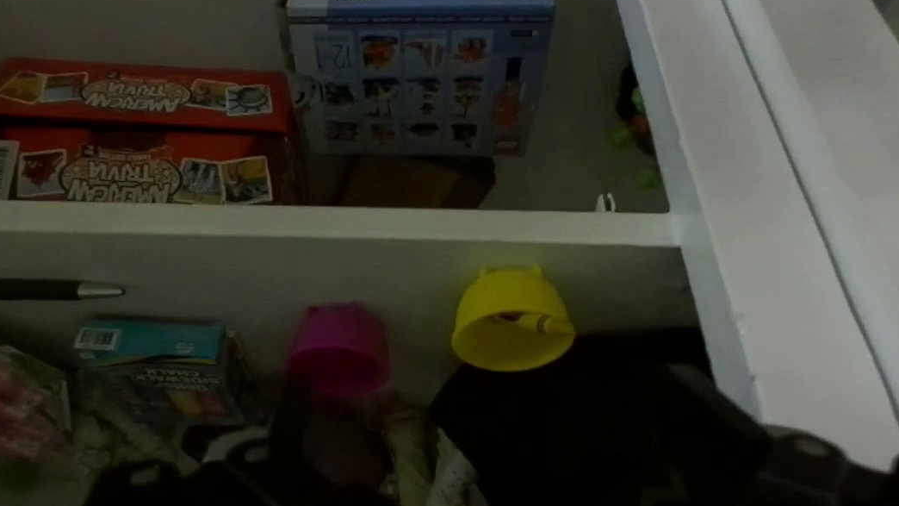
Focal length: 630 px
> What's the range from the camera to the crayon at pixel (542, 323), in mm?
297 mm.
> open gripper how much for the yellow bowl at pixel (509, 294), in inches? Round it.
2 in.
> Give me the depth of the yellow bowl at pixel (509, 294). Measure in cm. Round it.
30 cm.
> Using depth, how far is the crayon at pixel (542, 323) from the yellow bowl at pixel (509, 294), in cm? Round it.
2 cm.
